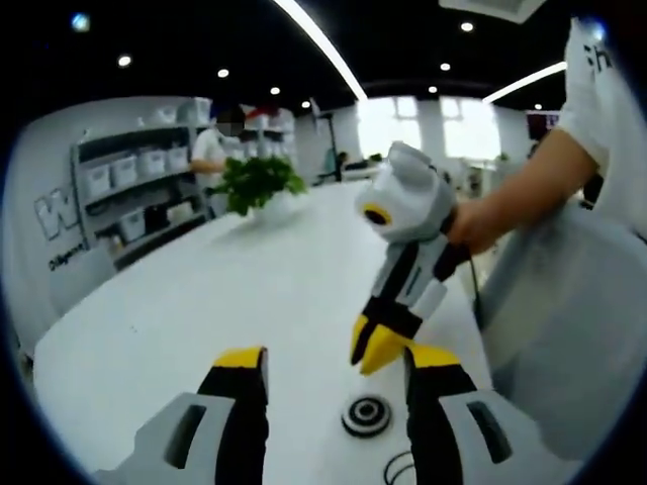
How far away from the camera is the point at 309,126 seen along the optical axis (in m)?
4.515

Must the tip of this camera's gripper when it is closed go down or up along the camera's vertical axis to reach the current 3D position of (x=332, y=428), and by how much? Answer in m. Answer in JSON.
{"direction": "down", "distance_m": 0.105}

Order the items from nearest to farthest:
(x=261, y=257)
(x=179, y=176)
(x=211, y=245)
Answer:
(x=261, y=257) < (x=211, y=245) < (x=179, y=176)

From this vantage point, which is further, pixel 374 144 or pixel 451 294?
pixel 374 144

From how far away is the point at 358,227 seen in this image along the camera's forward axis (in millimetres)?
657

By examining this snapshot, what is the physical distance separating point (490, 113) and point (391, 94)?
2.448 m

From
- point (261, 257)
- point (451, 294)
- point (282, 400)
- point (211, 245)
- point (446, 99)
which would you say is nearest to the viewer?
point (282, 400)

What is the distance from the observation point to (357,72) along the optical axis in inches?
128.83

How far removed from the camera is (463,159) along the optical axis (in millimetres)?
3930

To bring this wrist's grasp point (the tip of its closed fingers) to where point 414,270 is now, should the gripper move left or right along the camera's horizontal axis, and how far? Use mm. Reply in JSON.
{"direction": "right", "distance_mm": 65}

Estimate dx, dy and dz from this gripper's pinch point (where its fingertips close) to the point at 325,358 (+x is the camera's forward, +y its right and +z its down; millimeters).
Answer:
(117, -11, 70)

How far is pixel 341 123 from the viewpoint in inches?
181.22

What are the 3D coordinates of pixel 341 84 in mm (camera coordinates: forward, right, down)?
(3801, 230, -3712)

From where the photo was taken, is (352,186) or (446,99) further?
(446,99)

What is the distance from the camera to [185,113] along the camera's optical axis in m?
1.677

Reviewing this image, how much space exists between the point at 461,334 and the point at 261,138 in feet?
12.062

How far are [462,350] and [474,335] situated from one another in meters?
0.031

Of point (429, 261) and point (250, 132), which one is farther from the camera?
point (250, 132)

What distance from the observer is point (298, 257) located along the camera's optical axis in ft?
1.691

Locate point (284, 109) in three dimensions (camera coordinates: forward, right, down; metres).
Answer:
(3.815, -0.987, -2.977)

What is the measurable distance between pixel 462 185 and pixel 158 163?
523.2 cm

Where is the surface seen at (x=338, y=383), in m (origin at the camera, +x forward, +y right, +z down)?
(0.197, 0.008, 0.142)

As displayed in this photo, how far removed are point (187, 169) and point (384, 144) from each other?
4.117 metres

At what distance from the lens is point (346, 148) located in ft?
15.597

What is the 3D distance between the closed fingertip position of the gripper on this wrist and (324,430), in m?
0.112

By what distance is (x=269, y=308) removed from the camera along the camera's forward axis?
1.103ft

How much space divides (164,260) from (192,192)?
230.4cm
